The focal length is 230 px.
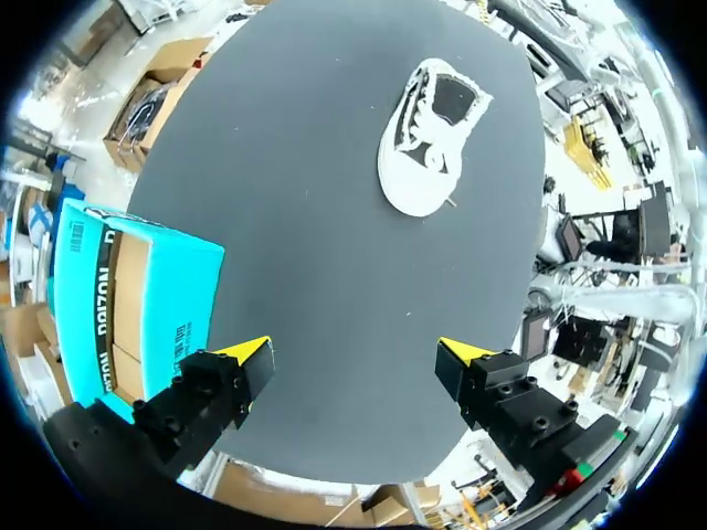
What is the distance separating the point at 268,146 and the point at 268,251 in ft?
0.459

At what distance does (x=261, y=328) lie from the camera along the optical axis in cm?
27.1

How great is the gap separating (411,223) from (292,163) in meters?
0.172

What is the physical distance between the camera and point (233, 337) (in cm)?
26.6

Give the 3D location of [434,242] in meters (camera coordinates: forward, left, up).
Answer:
(0.300, -0.106, 0.022)

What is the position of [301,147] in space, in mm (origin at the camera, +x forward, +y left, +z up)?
(274, 71, 145)

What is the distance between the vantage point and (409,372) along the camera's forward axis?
0.299 meters

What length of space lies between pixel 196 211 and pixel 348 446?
0.423 metres

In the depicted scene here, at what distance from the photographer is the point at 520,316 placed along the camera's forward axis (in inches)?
12.93

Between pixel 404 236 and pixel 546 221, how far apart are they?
106.5cm

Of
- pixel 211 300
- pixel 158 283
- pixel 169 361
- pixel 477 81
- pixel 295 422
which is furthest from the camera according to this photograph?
pixel 477 81

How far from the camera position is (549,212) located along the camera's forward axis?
2.837 ft

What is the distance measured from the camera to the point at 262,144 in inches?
10.49

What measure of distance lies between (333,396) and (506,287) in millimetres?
315

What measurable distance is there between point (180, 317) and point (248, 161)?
8.17 inches

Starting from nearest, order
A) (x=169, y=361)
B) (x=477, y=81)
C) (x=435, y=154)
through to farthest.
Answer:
(x=169, y=361), (x=435, y=154), (x=477, y=81)

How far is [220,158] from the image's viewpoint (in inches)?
10.19

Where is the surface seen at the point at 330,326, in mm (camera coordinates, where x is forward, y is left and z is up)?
(283, 31, -84)

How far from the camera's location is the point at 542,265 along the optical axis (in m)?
1.004

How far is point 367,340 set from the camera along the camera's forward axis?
290 millimetres

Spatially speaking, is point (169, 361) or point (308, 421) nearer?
point (169, 361)

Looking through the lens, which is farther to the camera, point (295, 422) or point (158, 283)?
point (295, 422)

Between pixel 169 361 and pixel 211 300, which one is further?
pixel 211 300
